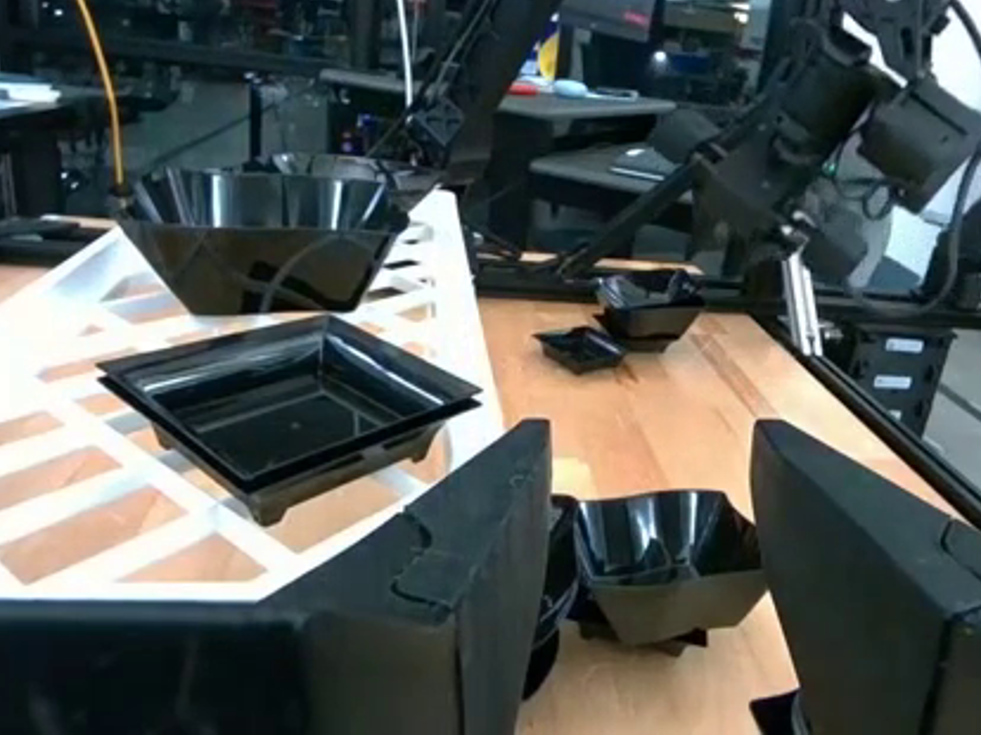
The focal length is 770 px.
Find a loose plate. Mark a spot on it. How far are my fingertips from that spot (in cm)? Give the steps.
Where the fingertips would meet: at (655, 450), depth: about 11.0 cm
Loose plate: at (664, 558), depth: about 34.2 cm
Forward = object depth - fingertip depth = 34.2 - 11.0 = 23.2 cm
Right of the fingertips: about 2.6 cm
Down from the fingertips: about 8.9 cm
Straight-line distance = sqrt(forward^2 + right^2 + down^2) = sqrt(23.2^2 + 2.6^2 + 8.9^2) = 25.0 cm
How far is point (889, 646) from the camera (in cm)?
6.7
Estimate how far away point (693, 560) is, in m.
0.343
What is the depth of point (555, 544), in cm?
31.2
